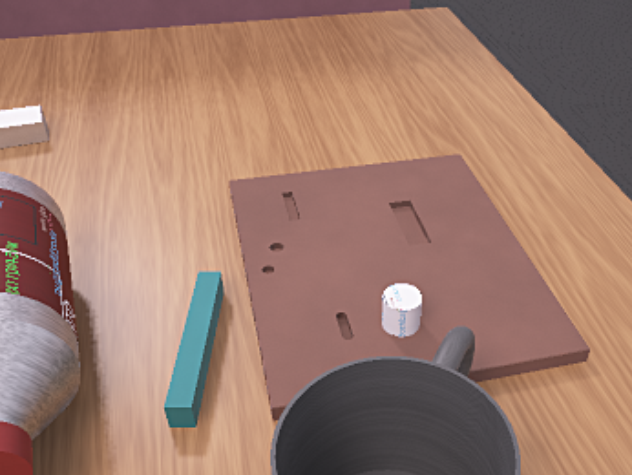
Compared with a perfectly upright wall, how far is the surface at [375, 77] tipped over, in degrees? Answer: 90 degrees
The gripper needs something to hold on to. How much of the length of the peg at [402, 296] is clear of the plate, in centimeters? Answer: 1.7 cm
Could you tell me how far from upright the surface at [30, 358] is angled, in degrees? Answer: 32 degrees
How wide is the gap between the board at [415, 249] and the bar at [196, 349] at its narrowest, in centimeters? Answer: 1.2 cm
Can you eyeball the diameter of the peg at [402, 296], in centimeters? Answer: 1.8 cm
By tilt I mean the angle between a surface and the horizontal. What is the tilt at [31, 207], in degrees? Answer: 48 degrees
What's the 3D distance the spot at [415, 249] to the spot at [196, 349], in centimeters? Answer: 13.0 cm
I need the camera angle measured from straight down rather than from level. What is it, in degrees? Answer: 53 degrees
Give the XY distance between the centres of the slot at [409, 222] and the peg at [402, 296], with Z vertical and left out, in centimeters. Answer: 8.2 cm
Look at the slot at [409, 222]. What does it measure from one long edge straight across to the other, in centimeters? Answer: 1.3 cm
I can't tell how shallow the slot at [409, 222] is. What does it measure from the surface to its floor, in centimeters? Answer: 0.4 cm
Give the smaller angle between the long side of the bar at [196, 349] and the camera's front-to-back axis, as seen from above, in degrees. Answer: 4 degrees
